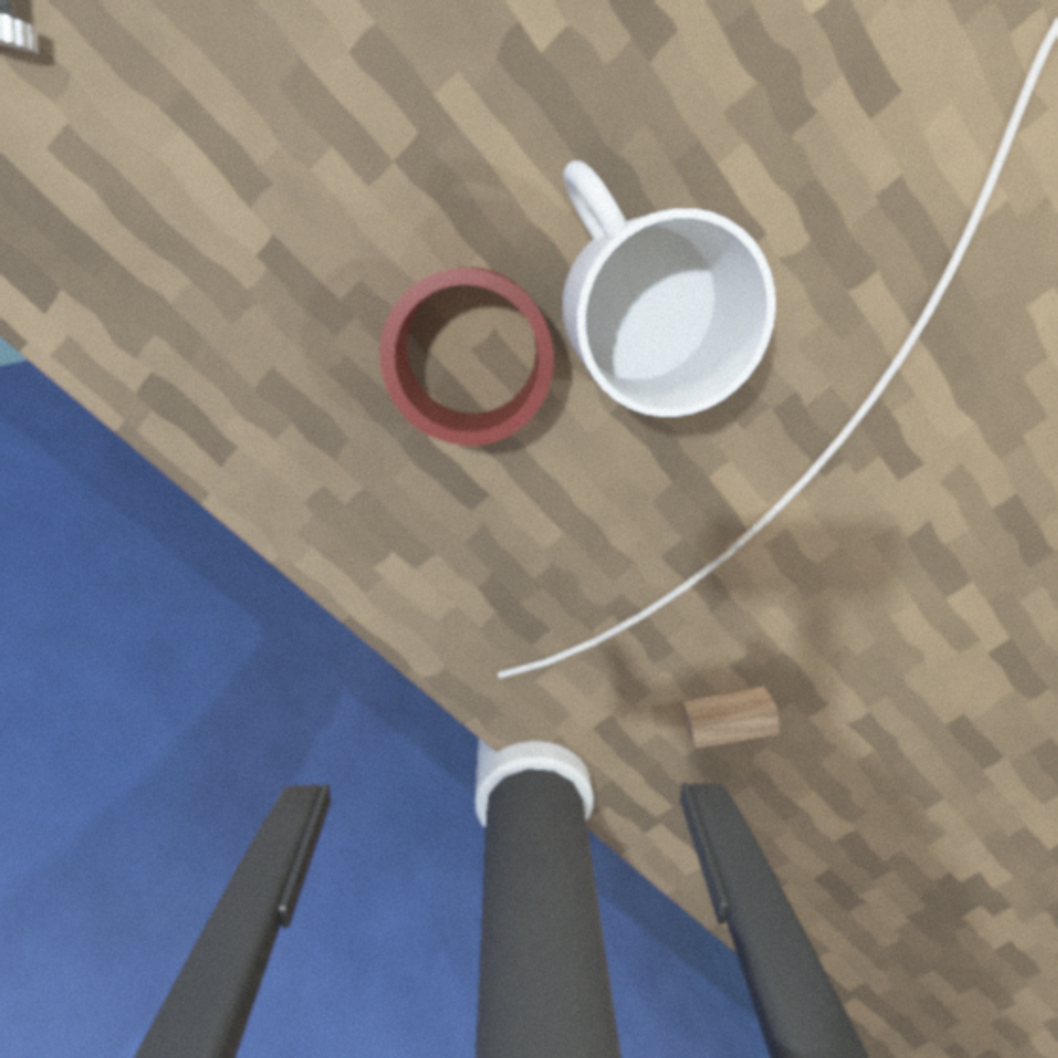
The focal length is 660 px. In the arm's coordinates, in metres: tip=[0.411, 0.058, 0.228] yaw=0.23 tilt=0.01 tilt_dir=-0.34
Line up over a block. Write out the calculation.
Block: pixel (732, 716)
Where the gripper would land: (506, 427)
Offset right in the image ~ 0.161 m
Offset up in the image ~ -0.214 m
Image right, in the arm's axes = (cos(yaw), sin(yaw)) = (cos(0.23), sin(0.23)) = (0.974, 0.228)
Image up, in the arm's axes = (-sin(yaw), cos(yaw)) = (-0.228, 0.974)
Move = offset right * image right + offset up * image up = 0.161 * (0.974, 0.228) + (-0.214) * (-0.228, 0.974) = (0.206, -0.172) m
Target = tip + move = (0.411, 0.058) + (0.206, -0.172) = (0.617, -0.114) m
Distance to move = sqrt(0.206**2 + (-0.172)**2) = 0.268 m
Already lined up (within 0.02 m)? 0.268 >= 0.02, so no
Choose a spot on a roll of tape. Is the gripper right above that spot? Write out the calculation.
Roll of tape: pixel (437, 412)
Where the gripper would land: (506, 427)
Offset right in the image ~ -0.040 m
Offset up in the image ~ 0.002 m
Image right, in the arm's axes = (cos(yaw), sin(yaw)) = (cos(0.23), sin(0.23)) = (0.974, 0.228)
Image up, in the arm's axes = (-sin(yaw), cos(yaw)) = (-0.228, 0.974)
Move = offset right * image right + offset up * image up = -0.040 * (0.974, 0.228) + 0.002 * (-0.228, 0.974) = (-0.039, -0.007) m
Target = tip + move = (0.411, 0.058) + (-0.039, -0.007) = (0.372, 0.051) m
Distance to move = sqrt((-0.039)**2 + (-0.007)**2) = 0.040 m
Lined up (within 0.02 m)? 0.040 >= 0.02, so no
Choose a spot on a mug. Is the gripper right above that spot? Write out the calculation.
Mug: pixel (664, 303)
Where the gripper would land: (506, 427)
Offset right in the image ~ 0.092 m
Offset up in the image ~ 0.063 m
Image right, in the arm's axes = (cos(yaw), sin(yaw)) = (cos(0.23), sin(0.23)) = (0.974, 0.228)
Image up, in the arm's axes = (-sin(yaw), cos(yaw)) = (-0.228, 0.974)
Move = offset right * image right + offset up * image up = 0.092 * (0.974, 0.228) + 0.063 * (-0.228, 0.974) = (0.075, 0.082) m
Target = tip + move = (0.411, 0.058) + (0.075, 0.082) = (0.486, 0.140) m
Distance to move = sqrt(0.075**2 + 0.082**2) = 0.111 m
Lined up (within 0.02 m)? 0.111 >= 0.02, so no
